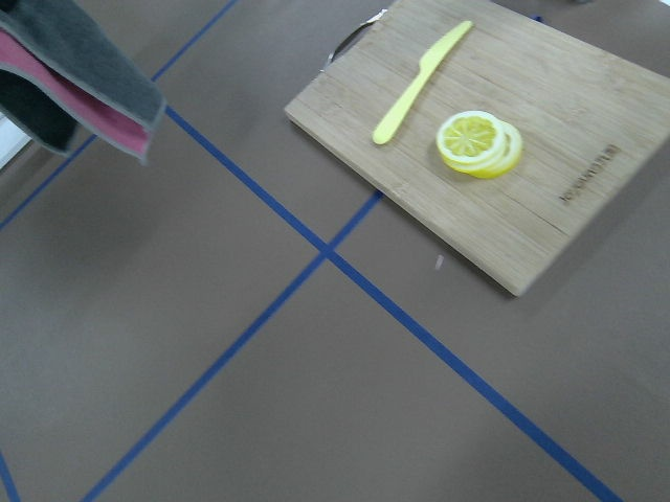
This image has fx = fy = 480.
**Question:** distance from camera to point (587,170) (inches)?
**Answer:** Roughly 16.4 in from the viewpoint.

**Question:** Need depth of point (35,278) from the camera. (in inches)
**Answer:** Approximately 23.5 in.

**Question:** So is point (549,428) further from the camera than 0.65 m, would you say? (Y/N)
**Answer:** N

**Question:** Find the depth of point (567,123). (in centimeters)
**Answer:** Close to 44.1 cm.

